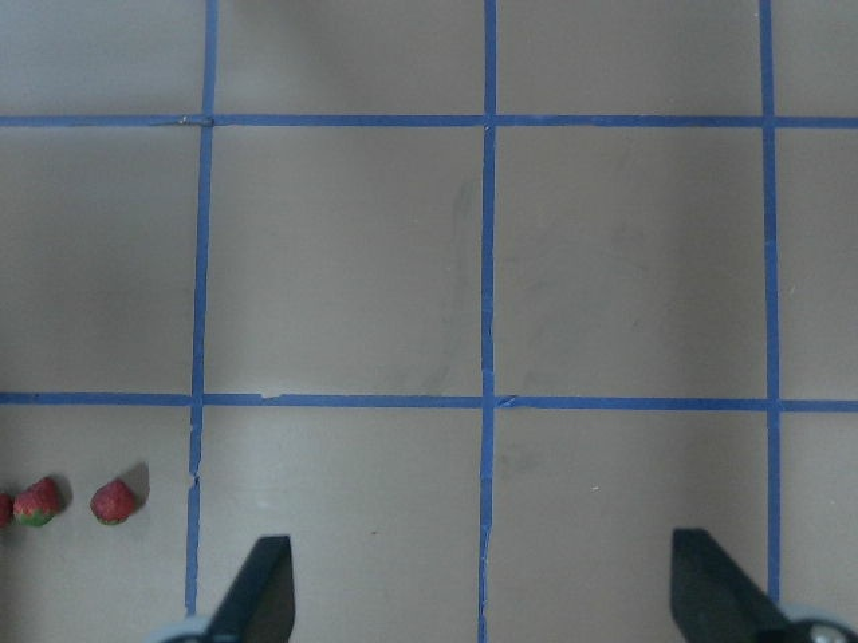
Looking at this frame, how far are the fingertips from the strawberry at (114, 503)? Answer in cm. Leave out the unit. 43.2
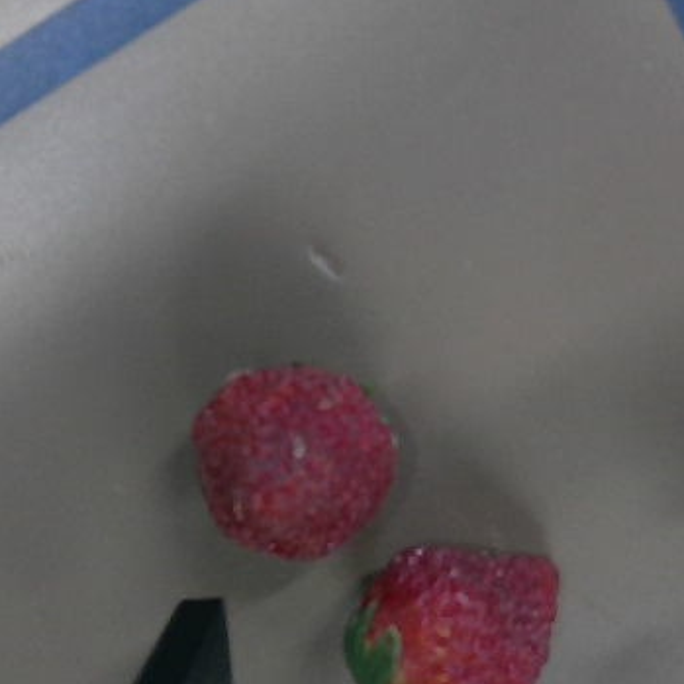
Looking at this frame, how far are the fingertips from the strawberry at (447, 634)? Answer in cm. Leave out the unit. 2.4
